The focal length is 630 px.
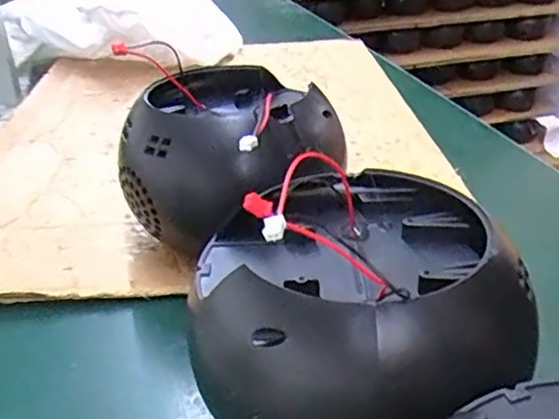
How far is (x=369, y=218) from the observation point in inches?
10.73

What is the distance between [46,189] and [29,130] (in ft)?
0.361

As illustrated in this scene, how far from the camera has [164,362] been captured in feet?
1.015

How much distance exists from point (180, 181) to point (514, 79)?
167.7cm

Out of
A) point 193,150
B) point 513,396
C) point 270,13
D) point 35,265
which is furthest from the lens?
point 270,13

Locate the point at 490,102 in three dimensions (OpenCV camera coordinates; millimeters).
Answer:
(607, -307, 1821)

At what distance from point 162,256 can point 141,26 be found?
1.242 feet

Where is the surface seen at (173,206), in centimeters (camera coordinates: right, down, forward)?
(-5.7, -0.2, 34.2)

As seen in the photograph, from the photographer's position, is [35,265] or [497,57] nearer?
[35,265]

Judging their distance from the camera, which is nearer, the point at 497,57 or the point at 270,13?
the point at 270,13

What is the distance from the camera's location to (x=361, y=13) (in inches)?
64.52

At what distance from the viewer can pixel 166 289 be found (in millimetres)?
354

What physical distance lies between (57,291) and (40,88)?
1.155 feet

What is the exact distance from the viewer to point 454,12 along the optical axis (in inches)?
67.18

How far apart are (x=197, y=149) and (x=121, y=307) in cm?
9.6

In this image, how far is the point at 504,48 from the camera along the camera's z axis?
176.5cm

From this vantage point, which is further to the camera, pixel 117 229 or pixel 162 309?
pixel 117 229

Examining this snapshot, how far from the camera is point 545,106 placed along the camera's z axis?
1834 millimetres

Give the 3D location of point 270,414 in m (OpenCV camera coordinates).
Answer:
(-0.003, 0.075, 0.233)

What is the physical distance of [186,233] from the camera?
35.2 cm

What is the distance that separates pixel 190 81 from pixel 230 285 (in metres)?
0.210

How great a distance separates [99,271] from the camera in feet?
1.209

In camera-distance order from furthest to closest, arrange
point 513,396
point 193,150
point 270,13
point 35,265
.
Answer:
point 270,13, point 35,265, point 193,150, point 513,396
